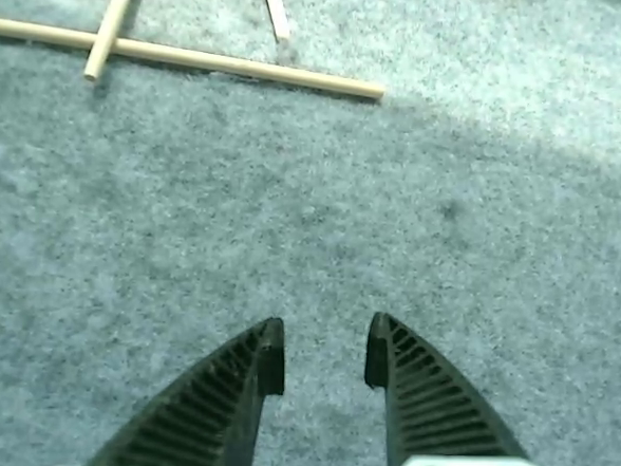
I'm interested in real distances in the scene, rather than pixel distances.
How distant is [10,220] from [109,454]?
9.9 cm

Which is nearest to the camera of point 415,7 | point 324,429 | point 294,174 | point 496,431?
point 496,431

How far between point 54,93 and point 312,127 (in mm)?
88

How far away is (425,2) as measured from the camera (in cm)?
20.7

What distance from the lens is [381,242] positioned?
0.558 ft

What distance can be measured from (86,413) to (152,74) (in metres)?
0.11

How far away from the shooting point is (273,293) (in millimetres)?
157

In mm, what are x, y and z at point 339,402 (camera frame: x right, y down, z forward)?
(9, 54, 151)

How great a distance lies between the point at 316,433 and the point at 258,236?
0.07 meters

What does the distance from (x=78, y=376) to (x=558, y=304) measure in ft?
0.54

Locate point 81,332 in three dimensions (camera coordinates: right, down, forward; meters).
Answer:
(-0.068, 0.030, 0.144)

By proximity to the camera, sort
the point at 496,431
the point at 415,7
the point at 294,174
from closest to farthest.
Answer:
the point at 496,431 < the point at 294,174 < the point at 415,7

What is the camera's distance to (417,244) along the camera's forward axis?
0.17 m

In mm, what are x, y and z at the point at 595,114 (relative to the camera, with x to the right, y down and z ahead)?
(125, -52, 208)

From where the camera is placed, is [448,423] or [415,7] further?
[415,7]

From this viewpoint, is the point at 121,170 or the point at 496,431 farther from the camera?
the point at 121,170

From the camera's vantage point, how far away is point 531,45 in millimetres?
212

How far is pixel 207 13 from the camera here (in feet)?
0.60

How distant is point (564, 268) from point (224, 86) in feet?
0.48

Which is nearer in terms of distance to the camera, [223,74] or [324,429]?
[324,429]

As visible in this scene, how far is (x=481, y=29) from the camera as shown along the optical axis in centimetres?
20.9

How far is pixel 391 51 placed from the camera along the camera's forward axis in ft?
0.64

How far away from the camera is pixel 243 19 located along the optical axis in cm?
18.6
